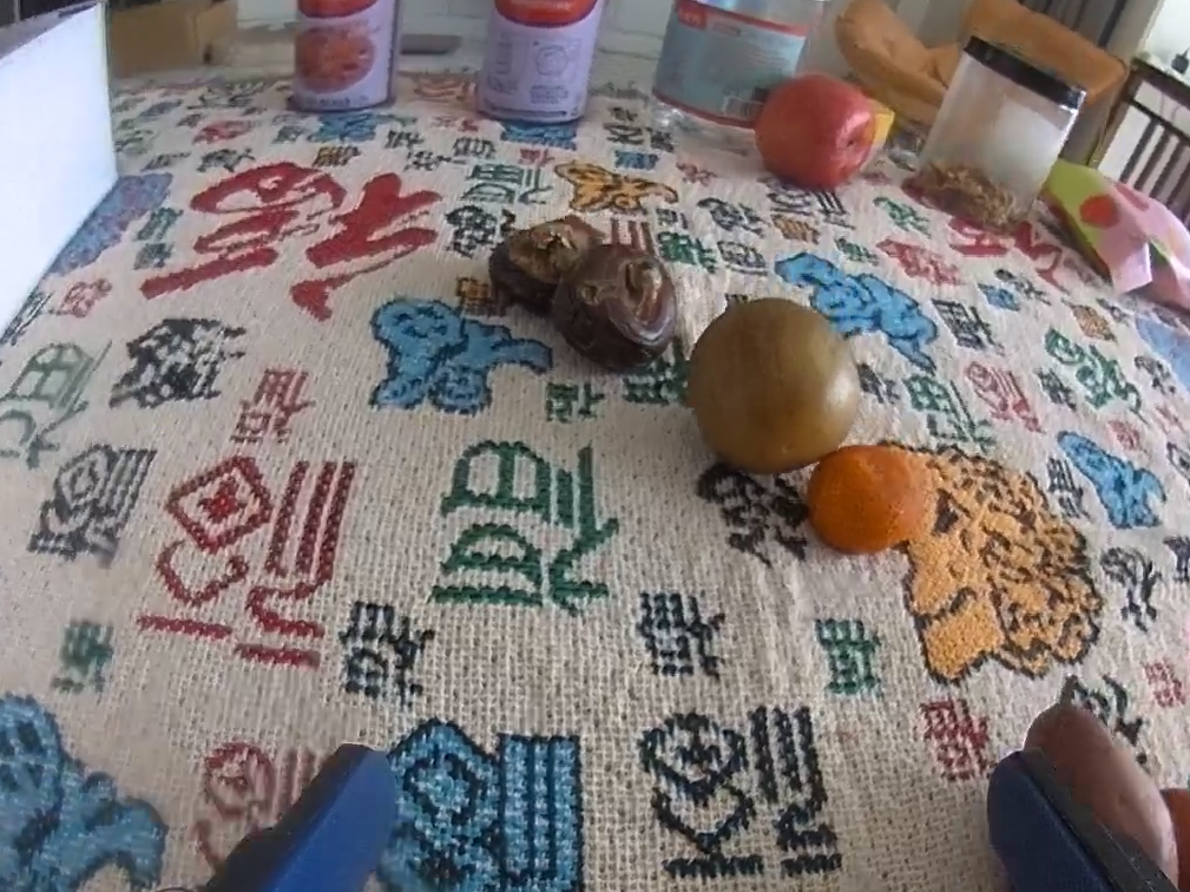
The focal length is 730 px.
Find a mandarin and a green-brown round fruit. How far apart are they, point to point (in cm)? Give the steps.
Mandarin: at (862, 498), depth ≈ 18.8 cm
Green-brown round fruit: at (773, 402), depth ≈ 18.1 cm
Gap in the image plane ≈ 3.4 cm
Depth gap = 18.8 − 18.1 = 0.7 cm
Distance = √(gap in the image plane² + depth gap²) = √(3.4² + 0.7²) = 3.5 cm
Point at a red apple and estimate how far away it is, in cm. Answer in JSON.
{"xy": [815, 128], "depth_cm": 32.9}
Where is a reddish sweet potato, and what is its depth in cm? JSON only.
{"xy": [1099, 779], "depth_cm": 13.1}
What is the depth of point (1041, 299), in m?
0.36
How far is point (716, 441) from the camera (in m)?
0.19
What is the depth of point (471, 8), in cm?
194.4
